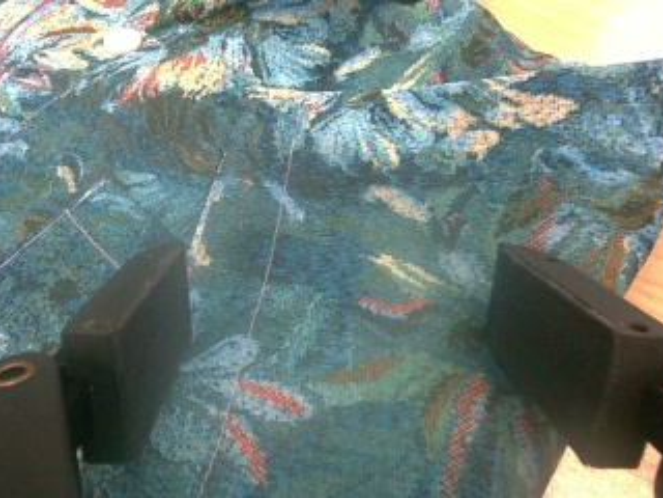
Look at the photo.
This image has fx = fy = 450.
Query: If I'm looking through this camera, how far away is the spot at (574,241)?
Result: Depth: 97mm.
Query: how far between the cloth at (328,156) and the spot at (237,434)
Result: My estimate is 63mm.
